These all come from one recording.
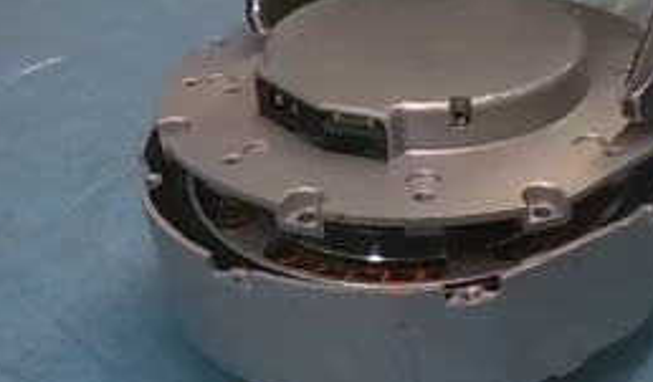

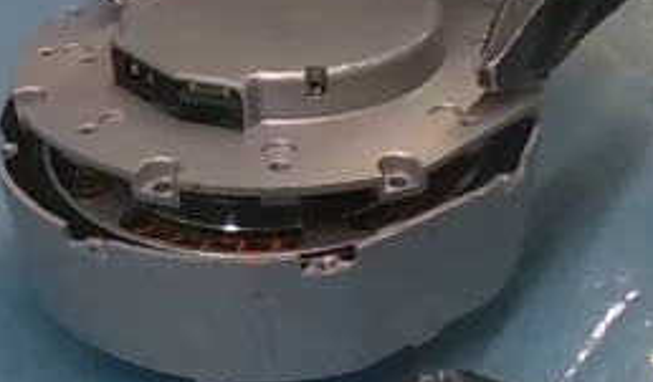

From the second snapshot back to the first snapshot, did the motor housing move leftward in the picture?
No
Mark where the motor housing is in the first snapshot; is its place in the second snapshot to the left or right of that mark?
Left
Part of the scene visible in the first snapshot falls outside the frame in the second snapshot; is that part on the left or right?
Left
